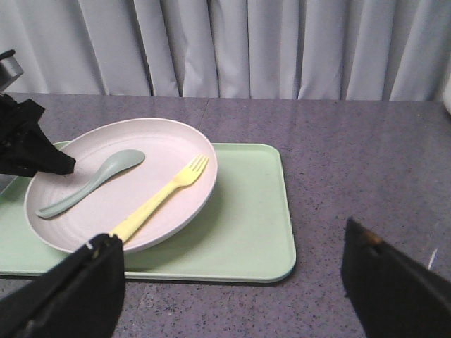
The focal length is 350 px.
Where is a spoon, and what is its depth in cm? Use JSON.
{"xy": [122, 160], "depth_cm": 51.9}
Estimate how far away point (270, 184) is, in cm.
48.9
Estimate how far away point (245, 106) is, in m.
0.735
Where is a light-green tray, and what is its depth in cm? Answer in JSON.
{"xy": [238, 239], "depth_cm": 40.0}
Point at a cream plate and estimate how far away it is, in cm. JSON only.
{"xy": [170, 142], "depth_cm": 53.3}
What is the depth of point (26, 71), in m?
0.791
